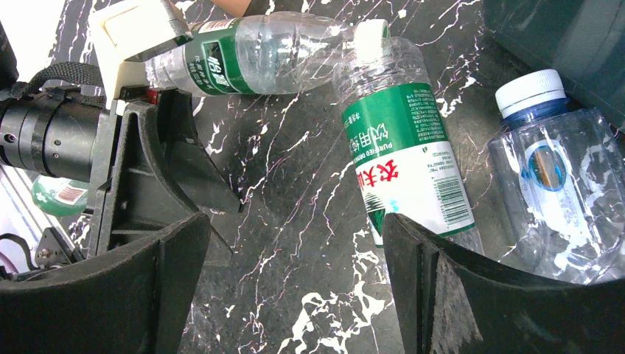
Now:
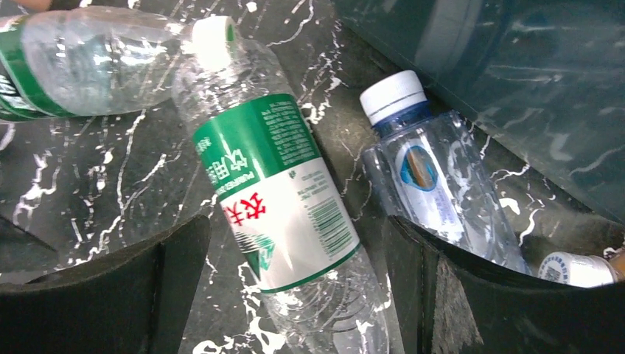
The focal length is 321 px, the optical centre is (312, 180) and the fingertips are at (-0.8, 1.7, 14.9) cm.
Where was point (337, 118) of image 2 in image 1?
[467, 113]
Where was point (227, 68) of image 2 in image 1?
[379, 59]
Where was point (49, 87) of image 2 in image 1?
[243, 69]
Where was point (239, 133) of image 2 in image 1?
[385, 110]
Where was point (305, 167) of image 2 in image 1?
[436, 146]
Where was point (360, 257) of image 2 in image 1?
[473, 234]
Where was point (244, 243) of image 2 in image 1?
[372, 203]
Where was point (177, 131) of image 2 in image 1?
[321, 113]
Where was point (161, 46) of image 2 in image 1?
[321, 43]
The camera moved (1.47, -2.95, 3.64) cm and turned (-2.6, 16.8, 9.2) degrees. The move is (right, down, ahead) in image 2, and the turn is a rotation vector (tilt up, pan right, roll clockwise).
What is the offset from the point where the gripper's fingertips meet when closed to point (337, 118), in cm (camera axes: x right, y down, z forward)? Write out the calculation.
Same point in image 1: (467, 113)
Lens distortion: small
Without the rotation = (467, 113) rotated by (2.6, -16.8, -9.2) degrees = (352, 89)
Disparity in y = 89 − 118 = -29 px
Pixels from centre = 89 − 180 = -91 px
Depth = (focal length × move down − pixels from centre × move ahead) / disparity = (321 × (-2.95) − (-91) × 3.64) / (-29) = (-946.95 − (-331.24)) / (-29) = -615.71 / (-29) = 21.2 cm
Right of the camera = (x − centre x) × depth / focal length = (337 − 312) × 21.2 / 321 = 1.7 cm
Down from the camera = (y − centre y) × depth / focal length = (118 − 180) × 21.2 / 321 = -4.1 cm
From the fingertips = (right, down, depth) − fingertips = (1.7, -4.1, 21.2) − (-0.8, 1.7, 14.9) = (2.5, -5.8, 6.3) cm
Would closing now pinch that exact spot? no
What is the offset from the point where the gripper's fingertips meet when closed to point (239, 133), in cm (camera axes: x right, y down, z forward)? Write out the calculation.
Same point in image 1: (385, 110)
Lens distortion: small
Without the rotation = (385, 110) rotated by (2.6, -16.8, -9.2) degrees = (277, 93)
Disparity in y = 93 − 133 = -40 px
Pixels from centre = 93 − 180 = -87 px
Depth = (focal length × move down − pixels from centre × move ahead) / disparity = (321 × (-2.95) − (-87) × 3.64) / (-40) = (-946.95 − (-316.68)) / (-40) = -630.27 / (-40) = 15.8 cm
Right of the camera = (x − centre x) × depth / focal length = (239 − 312) × 15.8 / 321 = -3.6 cm
Down from the camera = (y − centre y) × depth / focal length = (133 − 180) × 15.8 / 321 = -2.3 cm
From the fingertips = (right, down, depth) − fingertips = (-3.6, -2.3, 15.8) − (-0.8, 1.7, 14.9) = (-2.8, -4.0, 0.9) cm
Would closing now pinch that exact spot? no
